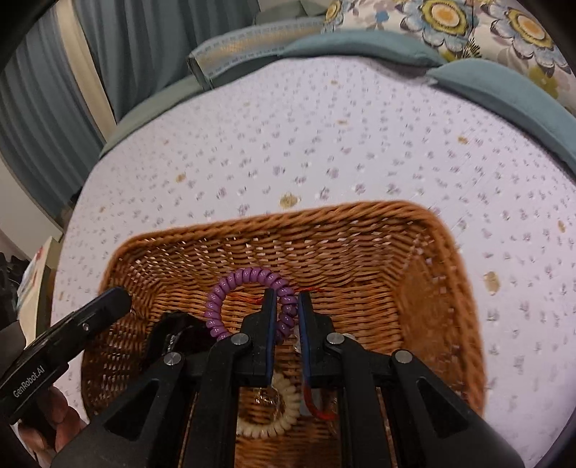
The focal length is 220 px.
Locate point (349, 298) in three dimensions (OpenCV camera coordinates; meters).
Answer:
(0.047, 0.045, 0.159)

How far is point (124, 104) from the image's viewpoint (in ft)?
4.096

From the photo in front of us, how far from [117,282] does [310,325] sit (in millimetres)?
192

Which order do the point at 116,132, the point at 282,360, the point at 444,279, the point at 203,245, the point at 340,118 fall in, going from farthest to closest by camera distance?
the point at 116,132
the point at 340,118
the point at 203,245
the point at 282,360
the point at 444,279

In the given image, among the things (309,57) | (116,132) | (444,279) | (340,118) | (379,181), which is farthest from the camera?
(116,132)

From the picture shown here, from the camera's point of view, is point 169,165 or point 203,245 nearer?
point 203,245

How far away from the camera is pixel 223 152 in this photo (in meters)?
0.341

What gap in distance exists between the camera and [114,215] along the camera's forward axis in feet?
1.060

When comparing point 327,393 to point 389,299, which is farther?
point 389,299

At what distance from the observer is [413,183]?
0.220 m

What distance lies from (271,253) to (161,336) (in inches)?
4.28

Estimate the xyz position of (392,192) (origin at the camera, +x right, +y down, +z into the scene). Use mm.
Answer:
(114, -51, 216)

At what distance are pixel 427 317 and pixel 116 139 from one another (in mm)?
1410

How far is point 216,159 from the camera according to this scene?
0.334 m

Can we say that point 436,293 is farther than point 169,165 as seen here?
No

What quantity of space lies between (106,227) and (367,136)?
476mm

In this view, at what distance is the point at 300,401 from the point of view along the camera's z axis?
0.360ft

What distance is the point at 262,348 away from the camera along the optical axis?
0.248 ft

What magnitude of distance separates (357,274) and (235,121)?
40.7 cm

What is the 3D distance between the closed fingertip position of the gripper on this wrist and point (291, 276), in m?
0.043

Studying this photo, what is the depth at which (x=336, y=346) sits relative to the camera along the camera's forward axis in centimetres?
7.5

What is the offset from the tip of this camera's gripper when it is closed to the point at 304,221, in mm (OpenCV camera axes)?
(11, -48, 16)

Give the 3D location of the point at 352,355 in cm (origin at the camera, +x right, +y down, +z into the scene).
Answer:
(2.3, 4.1, 6.8)

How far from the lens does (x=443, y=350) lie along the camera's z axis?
0.092m

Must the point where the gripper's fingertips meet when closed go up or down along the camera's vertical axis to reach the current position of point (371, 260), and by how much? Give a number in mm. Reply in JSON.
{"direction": "up", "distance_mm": 21}

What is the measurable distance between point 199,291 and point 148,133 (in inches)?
26.76

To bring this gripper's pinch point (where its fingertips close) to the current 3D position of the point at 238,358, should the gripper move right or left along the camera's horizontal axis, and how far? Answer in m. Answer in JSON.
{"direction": "left", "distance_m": 0.019}
